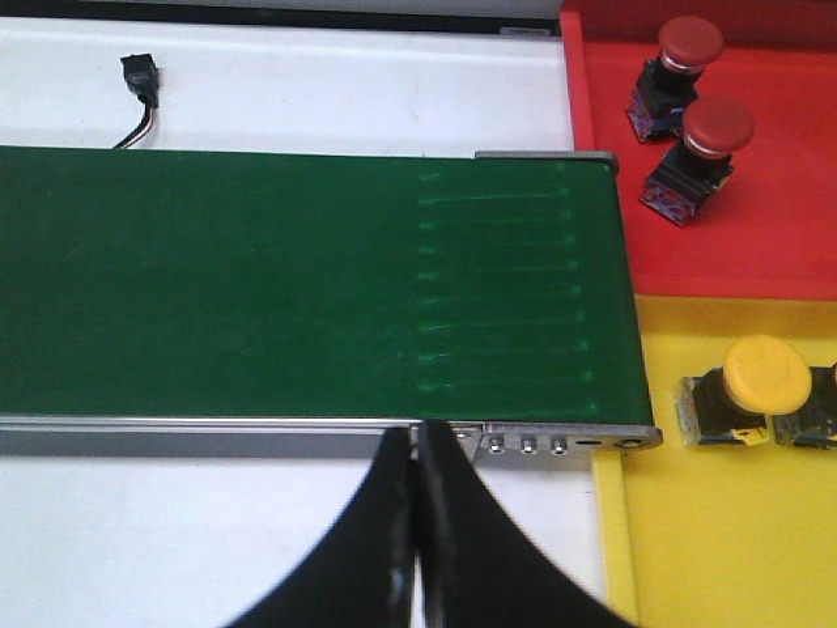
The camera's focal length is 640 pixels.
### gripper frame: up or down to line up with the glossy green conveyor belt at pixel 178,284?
It's down in the gripper's frame.

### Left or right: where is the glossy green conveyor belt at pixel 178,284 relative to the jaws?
I'd say left.

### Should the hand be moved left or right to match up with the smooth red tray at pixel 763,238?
Looks like right.

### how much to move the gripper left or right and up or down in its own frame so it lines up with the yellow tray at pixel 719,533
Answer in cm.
In the tool frame, pointing the fingers straight at the yellow tray at pixel 719,533 calls for a shift of 15 centimetres to the right and 16 centimetres down.

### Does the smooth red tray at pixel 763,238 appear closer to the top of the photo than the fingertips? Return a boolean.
True.

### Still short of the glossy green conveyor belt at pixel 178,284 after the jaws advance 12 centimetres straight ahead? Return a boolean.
true

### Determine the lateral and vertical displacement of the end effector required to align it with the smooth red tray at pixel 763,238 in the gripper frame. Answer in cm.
Go 21 centimetres to the right and 4 centimetres down.

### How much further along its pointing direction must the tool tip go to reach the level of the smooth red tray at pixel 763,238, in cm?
30 centimetres along the approach axis.

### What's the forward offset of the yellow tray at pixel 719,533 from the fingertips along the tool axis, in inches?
7 inches along the approach axis.

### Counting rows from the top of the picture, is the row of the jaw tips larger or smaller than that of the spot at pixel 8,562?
The row number is smaller for the jaw tips.

